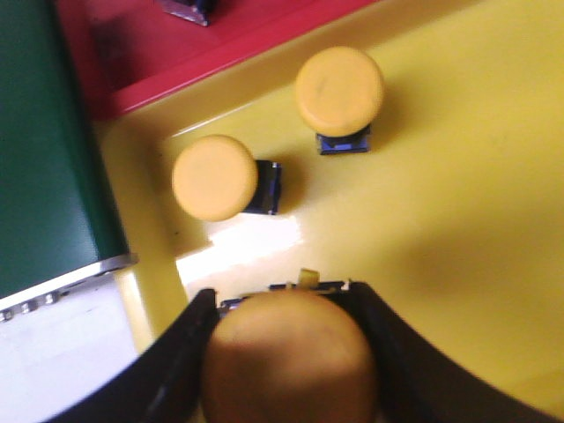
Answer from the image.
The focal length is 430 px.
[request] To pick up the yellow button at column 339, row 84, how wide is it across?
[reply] about 3.7 cm
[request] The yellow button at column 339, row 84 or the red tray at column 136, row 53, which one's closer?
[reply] the yellow button
